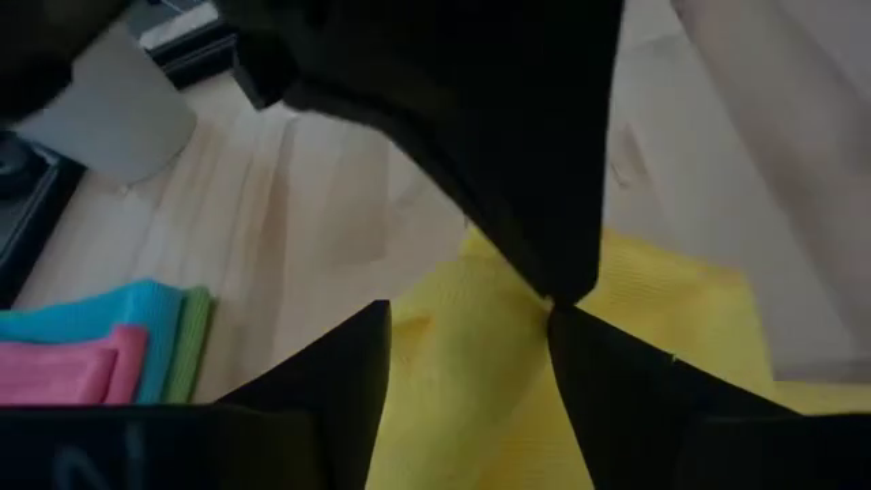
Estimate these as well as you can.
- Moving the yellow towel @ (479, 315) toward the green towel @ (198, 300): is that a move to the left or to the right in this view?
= left
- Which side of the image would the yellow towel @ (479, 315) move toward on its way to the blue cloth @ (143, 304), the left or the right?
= left
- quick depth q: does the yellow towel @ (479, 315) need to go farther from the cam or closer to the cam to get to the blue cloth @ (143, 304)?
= farther
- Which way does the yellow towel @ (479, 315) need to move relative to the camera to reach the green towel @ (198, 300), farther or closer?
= farther
